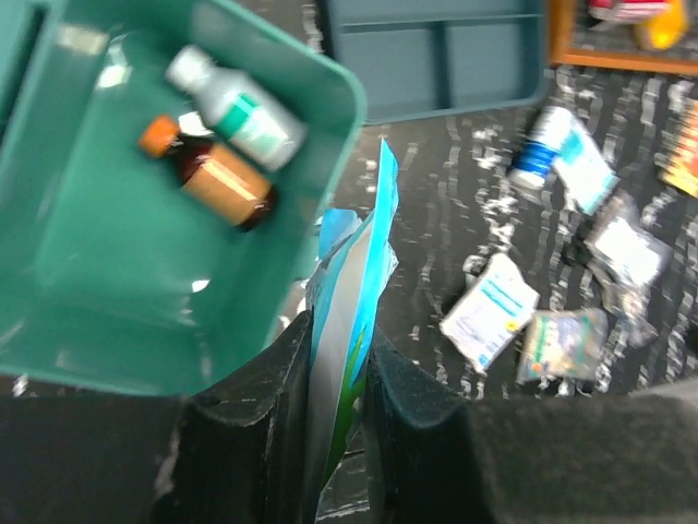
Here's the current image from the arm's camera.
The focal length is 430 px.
For this image, determine the depth of the point at (235, 338). Tell me briefly.
Estimated at 317 millimetres.
I'm wondering how far the point at (302, 462) is from the point at (354, 168). Answer in a sentence.
It's about 321 millimetres.
Distance of the point at (235, 338) relative to the point at (649, 168)? Tell me briefly.
Close to 553 millimetres.
farther from camera: the point at (649, 168) or the point at (302, 462)? Answer in a sentence.
I think the point at (649, 168).
